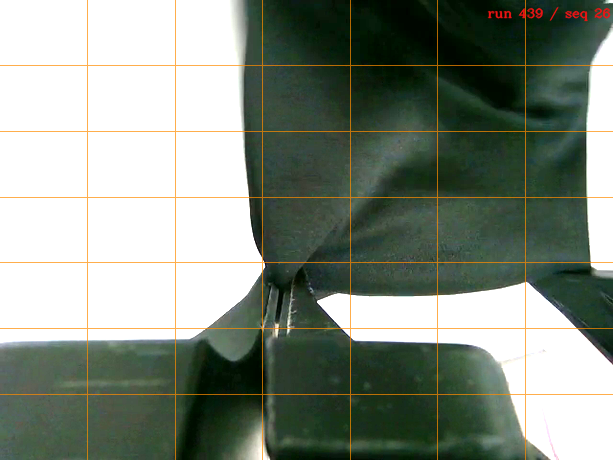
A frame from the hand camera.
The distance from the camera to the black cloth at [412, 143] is 20 centimeters.
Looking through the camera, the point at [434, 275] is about 23 centimeters away.
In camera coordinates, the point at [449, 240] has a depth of 23 centimeters.
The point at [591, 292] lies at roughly 24 centimeters from the camera.
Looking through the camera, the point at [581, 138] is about 25 centimeters away.
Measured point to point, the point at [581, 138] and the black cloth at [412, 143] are 14 centimeters apart.
